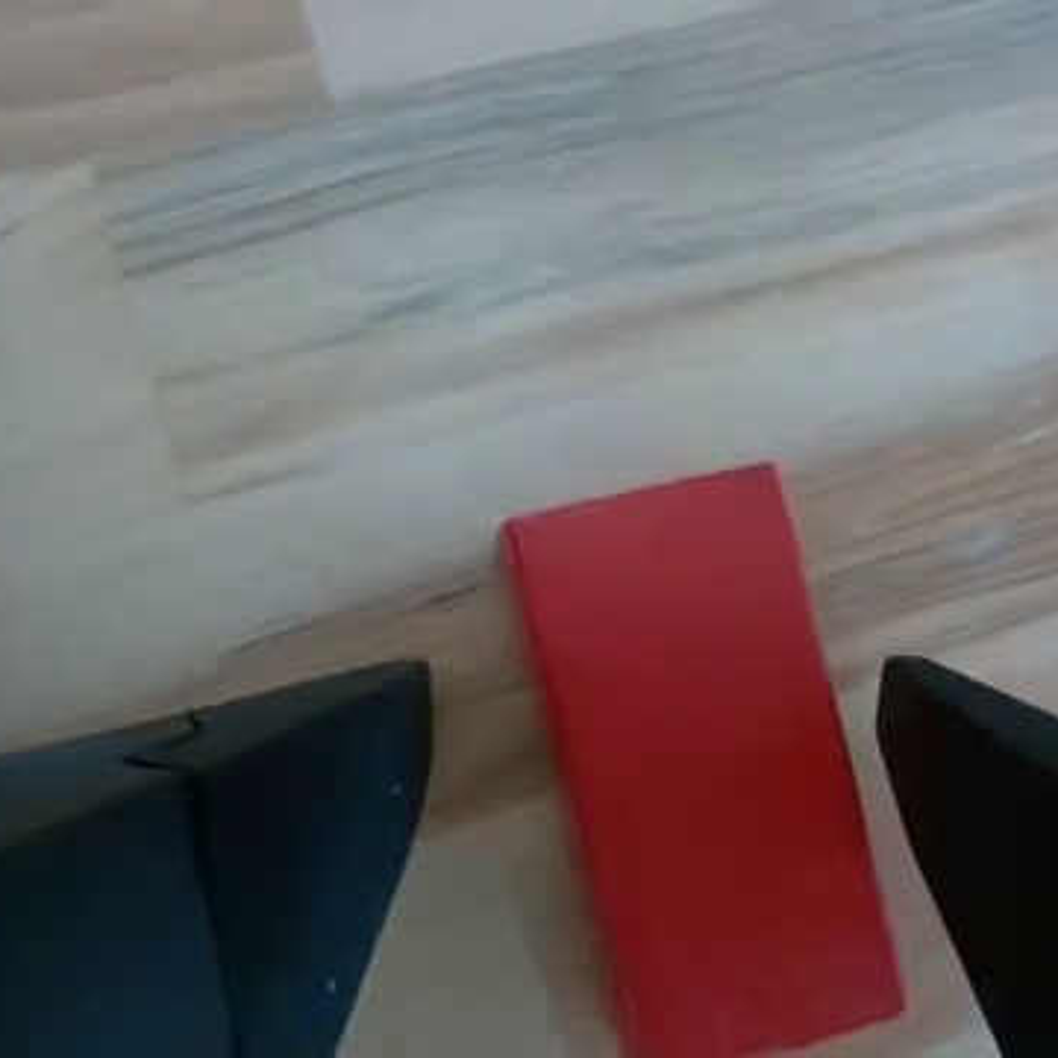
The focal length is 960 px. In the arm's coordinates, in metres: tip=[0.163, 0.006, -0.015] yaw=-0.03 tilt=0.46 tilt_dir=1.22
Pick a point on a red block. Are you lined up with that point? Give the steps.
Red block: at (680, 671)
Spot straight below the gripper: (644, 704)
Offset right in the picture ≈ 0.002 m
Offset up in the picture ≈ 0.004 m
Picture right, in the arm's axes = (cos(yaw), sin(yaw)) = (cos(-0.03), sin(-0.03)) = (1.000, -0.030)
Picture up, in the arm's axes = (-sin(yaw), cos(yaw)) = (0.030, 1.000)
Move = offset right * picture right + offset up * picture up = 0.002 * (1.000, -0.030) + 0.004 * (0.030, 1.000) = (0.002, 0.004) m
New position = tip + move = (0.163, 0.006) + (0.002, 0.004) = (0.165, 0.010) m
Distance to move = sqrt(0.002^2 + 0.004^2) = 0.004 m
Lined up (within 0.02 m)? 0.004 < 0.02, so yes
